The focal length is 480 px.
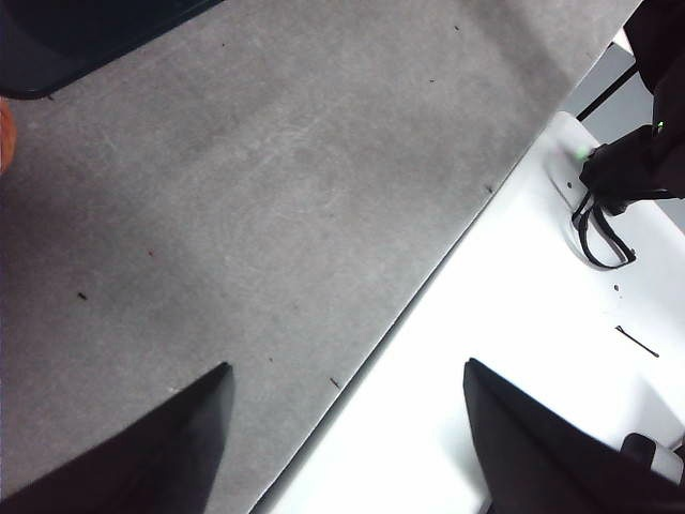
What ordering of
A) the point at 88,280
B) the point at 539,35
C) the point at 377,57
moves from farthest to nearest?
the point at 539,35 → the point at 377,57 → the point at 88,280

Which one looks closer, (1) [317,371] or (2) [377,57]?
(1) [317,371]

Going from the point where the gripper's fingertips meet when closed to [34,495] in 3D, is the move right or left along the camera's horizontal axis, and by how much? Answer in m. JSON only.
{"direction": "left", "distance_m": 0.046}

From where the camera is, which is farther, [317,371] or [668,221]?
[668,221]

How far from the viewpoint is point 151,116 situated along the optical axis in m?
0.31

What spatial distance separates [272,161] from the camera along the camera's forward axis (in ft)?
1.12

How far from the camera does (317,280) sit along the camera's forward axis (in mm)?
331

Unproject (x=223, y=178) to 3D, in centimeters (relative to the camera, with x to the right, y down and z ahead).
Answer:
(-8.4, -5.2, 32.1)

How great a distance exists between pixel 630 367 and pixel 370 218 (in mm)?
276

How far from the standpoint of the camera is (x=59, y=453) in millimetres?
246

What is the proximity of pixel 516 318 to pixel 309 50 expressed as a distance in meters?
0.27

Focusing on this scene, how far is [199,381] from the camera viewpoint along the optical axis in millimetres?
108

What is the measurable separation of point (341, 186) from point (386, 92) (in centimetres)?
10.1

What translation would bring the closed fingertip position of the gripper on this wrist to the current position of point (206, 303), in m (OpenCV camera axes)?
(-0.089, -0.002, 0.173)

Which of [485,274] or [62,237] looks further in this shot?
[485,274]

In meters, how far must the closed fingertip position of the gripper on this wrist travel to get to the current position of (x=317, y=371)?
0.20

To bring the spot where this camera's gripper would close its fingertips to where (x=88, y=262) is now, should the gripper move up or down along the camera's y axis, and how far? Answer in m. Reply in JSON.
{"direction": "up", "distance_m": 0.027}

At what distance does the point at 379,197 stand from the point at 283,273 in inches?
3.95

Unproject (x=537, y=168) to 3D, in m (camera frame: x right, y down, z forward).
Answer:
(0.174, -0.083, 0.455)

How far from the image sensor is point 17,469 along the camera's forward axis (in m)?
0.24

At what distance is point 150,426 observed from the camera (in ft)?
0.29

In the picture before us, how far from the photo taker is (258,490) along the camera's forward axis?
0.28 m

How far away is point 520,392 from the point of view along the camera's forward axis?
0.10 metres

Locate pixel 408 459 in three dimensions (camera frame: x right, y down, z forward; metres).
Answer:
(0.038, 0.135, 0.325)

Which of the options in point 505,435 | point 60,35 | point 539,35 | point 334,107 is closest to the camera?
point 505,435

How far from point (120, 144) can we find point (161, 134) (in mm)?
25

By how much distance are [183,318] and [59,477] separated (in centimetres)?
22.2
